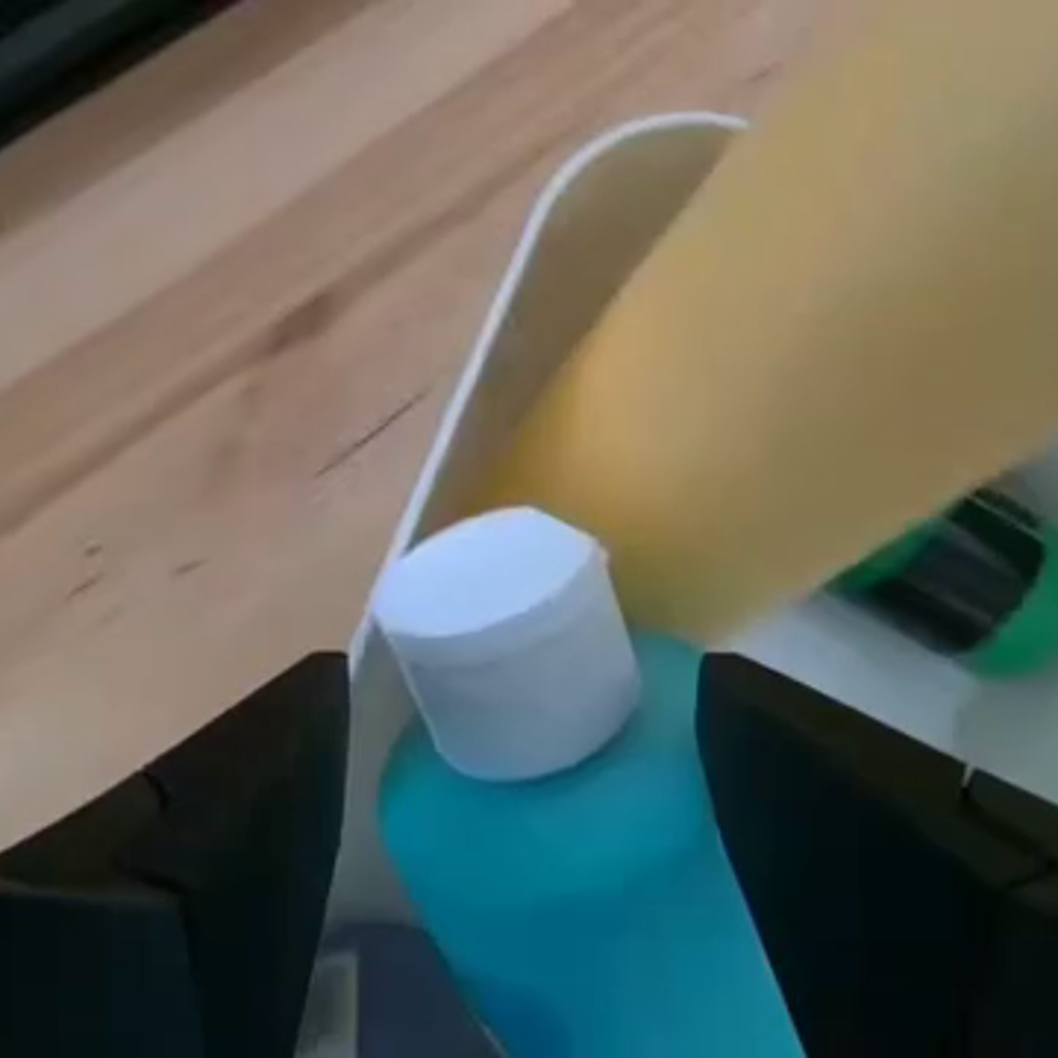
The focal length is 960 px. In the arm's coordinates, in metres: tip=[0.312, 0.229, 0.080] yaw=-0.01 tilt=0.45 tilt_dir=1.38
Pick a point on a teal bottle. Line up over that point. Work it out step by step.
Teal bottle: pixel (530, 824)
Going straight down, the gripper lands at: (530, 703)
Error right in the image ≈ 0.000 m
Error up in the image ≈ -0.014 m
Image right, in the arm's axes = (cos(yaw), sin(yaw)) = (cos(-0.01), sin(-0.01)) = (1.000, -0.010)
Image up, in the arm's axes = (-sin(yaw), cos(yaw)) = (0.010, 1.000)
Move = error right × image right + error up × image up = 0.000 × (1.000, -0.010) + (-0.014) × (0.010, 1.000) = (0.000, -0.014) m
New position = tip + move = (0.312, 0.229) + (0.000, -0.014) = (0.312, 0.215) m
Length of the move = √(0.000² + (-0.014)²) = 0.014 m
Lined up to begin with (within 0.02 m)? 0.014 < 0.02, so yes
